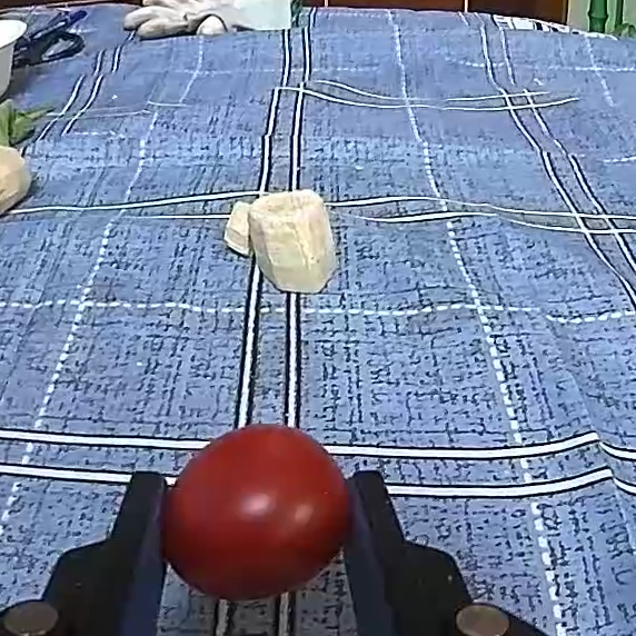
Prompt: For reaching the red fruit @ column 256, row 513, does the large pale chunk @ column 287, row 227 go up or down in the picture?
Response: down

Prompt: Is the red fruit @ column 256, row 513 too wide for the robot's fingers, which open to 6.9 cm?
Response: no

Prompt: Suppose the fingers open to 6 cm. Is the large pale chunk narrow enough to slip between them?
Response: yes

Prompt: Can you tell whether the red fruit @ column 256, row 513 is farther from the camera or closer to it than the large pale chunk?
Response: closer

